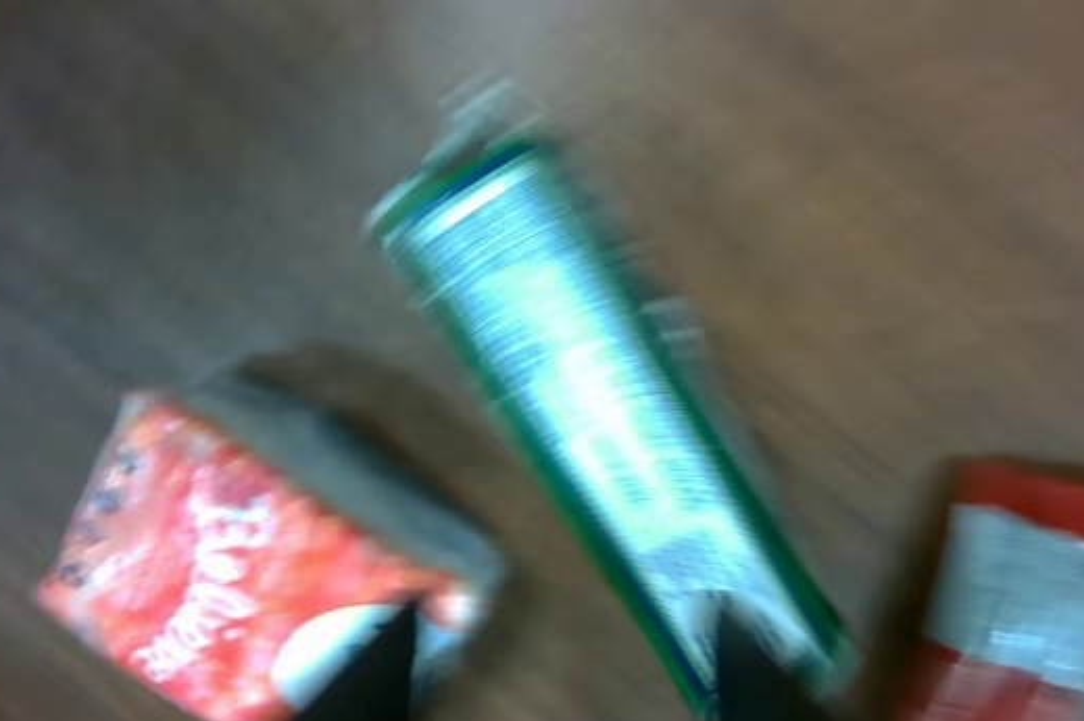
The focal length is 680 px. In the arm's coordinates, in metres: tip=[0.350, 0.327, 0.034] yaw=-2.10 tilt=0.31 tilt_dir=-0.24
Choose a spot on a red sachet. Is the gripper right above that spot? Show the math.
Red sachet: at (1068, 559)
Spot straight below the gripper: (585, 514)
Error right in the picture ≈ 0.089 m
Error up in the picture ≈ -0.001 m
Picture right, in the arm's axes = (cos(yaw), sin(yaw)) = (cos(-2.10), sin(-2.10)) = (-0.505, -0.863)
Picture up, in the arm's axes = (-sin(yaw), cos(yaw)) = (0.863, -0.505)
Move = error right × picture right + error up × picture up = 0.089 × (-0.505, -0.863) + (-0.001) × (0.863, -0.505) = (-0.046, -0.076) m
Goal = tip + move = (0.350, 0.327) + (-0.046, -0.076) = (0.304, 0.251) m
Length of the move = √((-0.046)² + (-0.076)²) = 0.089 m
Lined up (within 0.02 m)? 0.089 ≥ 0.02, so no
